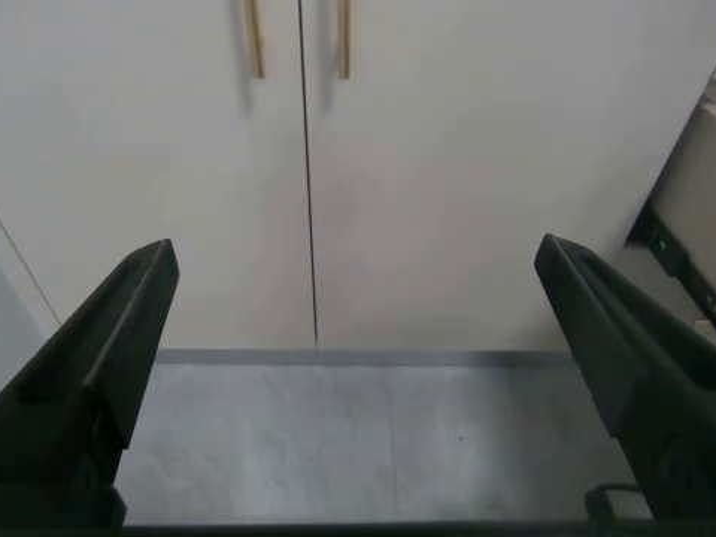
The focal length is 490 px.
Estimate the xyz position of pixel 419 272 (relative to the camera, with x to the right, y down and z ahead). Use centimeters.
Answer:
(8.0, 0.5, 65.3)

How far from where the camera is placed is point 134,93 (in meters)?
0.467

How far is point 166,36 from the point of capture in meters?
0.434

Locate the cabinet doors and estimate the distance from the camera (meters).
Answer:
(318,164), 0.535 meters

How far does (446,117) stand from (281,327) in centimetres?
38.1

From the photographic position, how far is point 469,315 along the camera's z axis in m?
0.718

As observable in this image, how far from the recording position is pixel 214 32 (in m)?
0.435

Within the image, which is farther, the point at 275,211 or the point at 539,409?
the point at 539,409

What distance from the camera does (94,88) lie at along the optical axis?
18.15 inches

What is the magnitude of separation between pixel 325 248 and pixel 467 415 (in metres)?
0.390

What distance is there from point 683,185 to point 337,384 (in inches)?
22.11

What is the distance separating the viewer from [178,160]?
0.520m

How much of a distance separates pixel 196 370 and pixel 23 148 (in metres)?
0.465

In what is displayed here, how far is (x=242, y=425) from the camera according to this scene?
765 mm

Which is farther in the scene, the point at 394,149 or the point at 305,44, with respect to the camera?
the point at 394,149

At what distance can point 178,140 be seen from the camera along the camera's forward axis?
0.504 m

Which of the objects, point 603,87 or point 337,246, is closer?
point 603,87

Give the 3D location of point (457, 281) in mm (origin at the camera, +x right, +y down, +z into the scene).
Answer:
(133, 18, 670)
